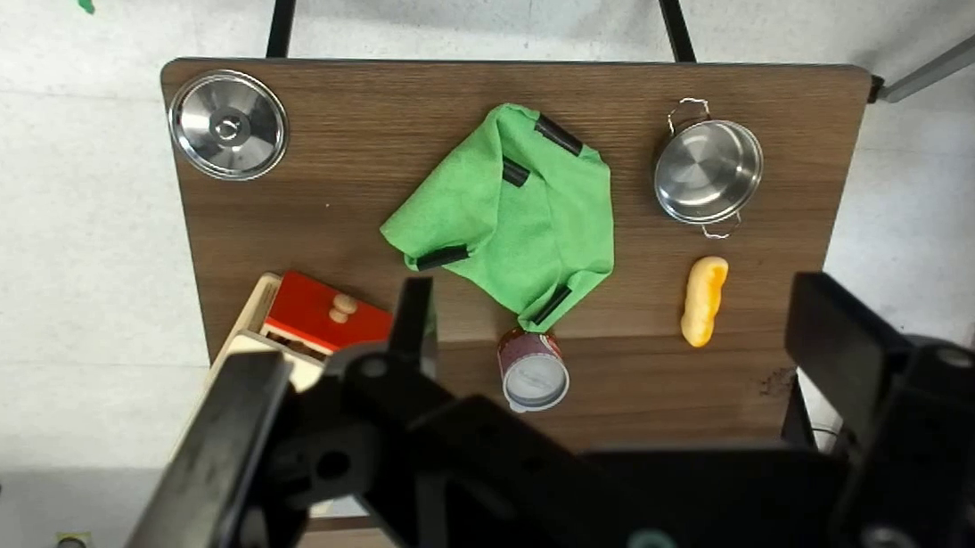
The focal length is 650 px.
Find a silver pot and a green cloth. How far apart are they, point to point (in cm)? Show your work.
Silver pot: at (708, 161), depth ≈ 61.4 cm
Green cloth: at (534, 228), depth ≈ 61.8 cm
Gap across the image ≈ 17.5 cm
Depth gap = 61.8 - 61.4 = 0.4 cm
Distance = √(gap across the image² + depth gap²) = √(17.5² + 0.4²) = 17.5 cm
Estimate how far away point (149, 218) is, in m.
1.403
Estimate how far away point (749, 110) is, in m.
0.598
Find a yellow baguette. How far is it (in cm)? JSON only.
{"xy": [708, 270], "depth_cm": 65.5}
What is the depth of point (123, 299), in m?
1.482
